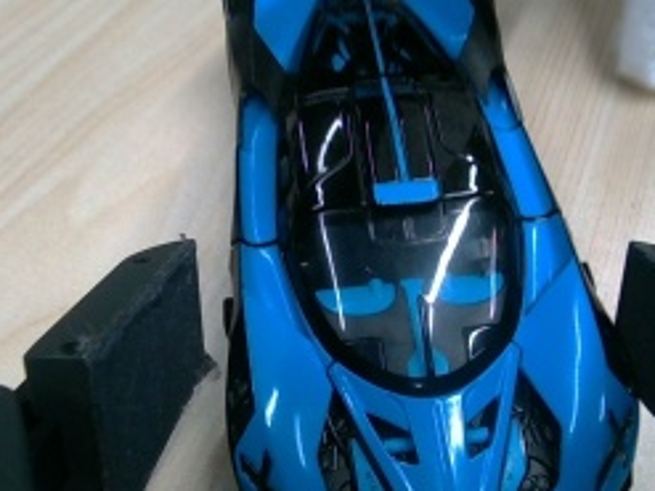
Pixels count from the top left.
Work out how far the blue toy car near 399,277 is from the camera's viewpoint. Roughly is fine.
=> 101 millimetres
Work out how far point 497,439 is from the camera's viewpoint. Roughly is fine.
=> 90 millimetres
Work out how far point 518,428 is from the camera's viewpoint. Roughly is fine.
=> 91 millimetres
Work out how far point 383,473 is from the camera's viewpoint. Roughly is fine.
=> 89 millimetres
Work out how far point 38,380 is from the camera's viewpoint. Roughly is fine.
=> 65 millimetres
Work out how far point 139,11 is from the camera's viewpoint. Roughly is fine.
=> 184 millimetres
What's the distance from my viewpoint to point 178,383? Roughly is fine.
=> 90 millimetres
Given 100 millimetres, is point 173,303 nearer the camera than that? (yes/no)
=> yes
